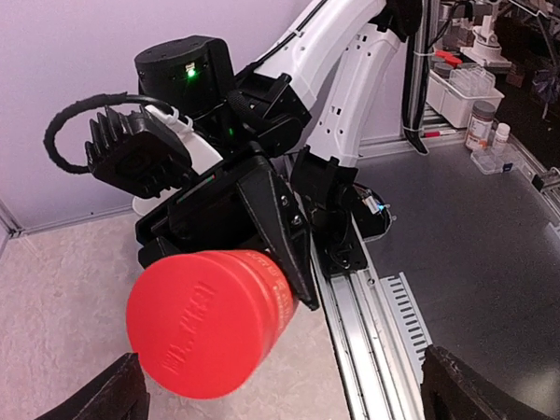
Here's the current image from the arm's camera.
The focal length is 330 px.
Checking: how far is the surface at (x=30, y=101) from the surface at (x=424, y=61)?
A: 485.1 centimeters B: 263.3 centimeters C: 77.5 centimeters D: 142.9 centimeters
C

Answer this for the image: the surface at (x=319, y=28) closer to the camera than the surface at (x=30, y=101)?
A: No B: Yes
B

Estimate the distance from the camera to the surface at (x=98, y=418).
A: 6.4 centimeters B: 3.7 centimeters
A

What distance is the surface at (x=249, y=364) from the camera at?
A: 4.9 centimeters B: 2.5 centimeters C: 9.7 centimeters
C

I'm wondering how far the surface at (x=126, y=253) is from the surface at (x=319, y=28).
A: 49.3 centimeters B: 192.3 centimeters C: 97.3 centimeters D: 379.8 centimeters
A

